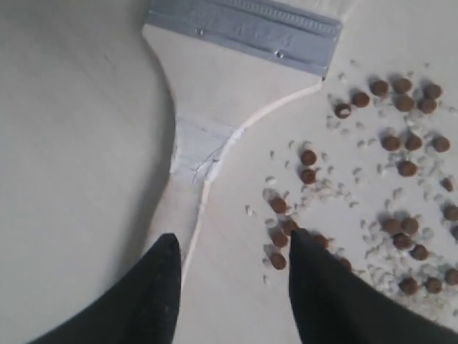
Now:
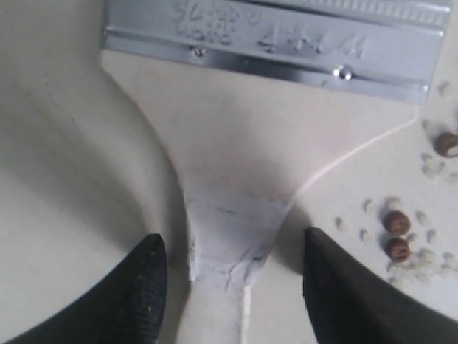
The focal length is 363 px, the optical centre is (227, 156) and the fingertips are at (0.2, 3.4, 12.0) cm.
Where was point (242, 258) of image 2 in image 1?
[206, 160]
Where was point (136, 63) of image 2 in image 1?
[163, 33]
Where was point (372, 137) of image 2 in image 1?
[292, 92]
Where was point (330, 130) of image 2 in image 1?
[269, 85]
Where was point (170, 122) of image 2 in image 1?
[176, 70]
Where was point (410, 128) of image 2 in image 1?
[318, 95]
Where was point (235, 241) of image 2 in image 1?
[203, 148]
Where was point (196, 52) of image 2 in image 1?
[198, 31]
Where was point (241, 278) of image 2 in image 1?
[203, 174]
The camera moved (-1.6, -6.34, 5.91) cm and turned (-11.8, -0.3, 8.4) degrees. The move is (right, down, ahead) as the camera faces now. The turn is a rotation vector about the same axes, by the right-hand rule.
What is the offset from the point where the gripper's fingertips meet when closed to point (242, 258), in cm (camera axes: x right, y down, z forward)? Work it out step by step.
Match in image 1: (206, 160)
Lens distortion: small
With the camera's turn undone = (206, 160) rotated by (11.8, 0.3, -8.4) degrees = (203, 88)
Disparity in y = 88 - 258 = -170 px
Pixels from centre = 88 - 156 = -68 px
Depth = (focal length * move down - pixels from centre * move ahead) / disparity = (363 * (-6.34) - (-68) * 5.91) / (-170) = (-2301.42 - (-401.88)) / (-170) = -1899.54 / (-170) = 11.2 cm
Right of the camera = (x - centre x) * depth / focal length = (242 - 227) * 11.2 / 363 = 0.5 cm
Down from the camera = (y - centre y) * depth / focal length = (258 - 156) * 11.2 / 363 = 3.1 cm
Offset = (right, down, depth) - fingertips = (0.5, 3.1, 11.2) - (0.2, 3.4, 12.0) = (0.3, -0.3, -0.8) cm
Would the fingertips close on that exact spot? yes
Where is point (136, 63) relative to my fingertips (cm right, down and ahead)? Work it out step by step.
Match in image 1: (163, 33)
Lens distortion: small
With the camera's turn undone = (163, 33) rotated by (11.8, 0.3, -8.4) degrees = (134, -45)
Disparity in y = -45 - 63 = -108 px
Pixels from centre = -45 - 156 = -201 px
Depth = (focal length * move down - pixels from centre * move ahead) / disparity = (363 * (-6.34) - (-201) * 5.91) / (-108) = (-2301.42 - (-1187.91)) / (-108) = -1113.51 / (-108) = 10.3 cm
Right of the camera = (x - centre x) * depth / focal length = (136 - 227) * 10.3 / 363 = -2.6 cm
Down from the camera = (y - centre y) * depth / focal length = (63 - 156) * 10.3 / 363 = -2.6 cm
Offset = (right, down, depth) - fingertips = (-2.6, -2.6, 10.3) - (0.2, 3.4, 12.0) = (-2.8, -6.0, -1.7) cm
Would the fingertips close on that exact spot? no
